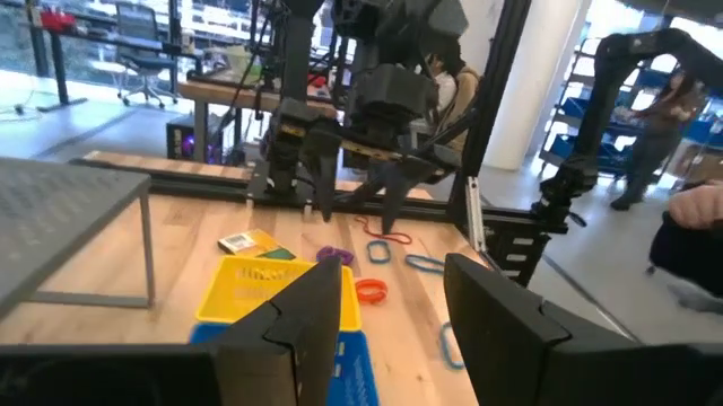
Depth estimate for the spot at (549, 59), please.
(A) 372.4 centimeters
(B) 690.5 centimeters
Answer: (A)
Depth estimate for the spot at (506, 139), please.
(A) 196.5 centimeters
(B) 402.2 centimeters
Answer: (B)
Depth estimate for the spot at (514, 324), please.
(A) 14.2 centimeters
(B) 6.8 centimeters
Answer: (B)
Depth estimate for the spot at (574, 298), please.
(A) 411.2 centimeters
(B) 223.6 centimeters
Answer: (B)
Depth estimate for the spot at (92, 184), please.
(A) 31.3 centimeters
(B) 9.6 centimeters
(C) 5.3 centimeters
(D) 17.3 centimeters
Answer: (A)
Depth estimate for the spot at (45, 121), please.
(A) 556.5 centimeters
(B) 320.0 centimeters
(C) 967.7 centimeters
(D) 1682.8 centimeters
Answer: (B)
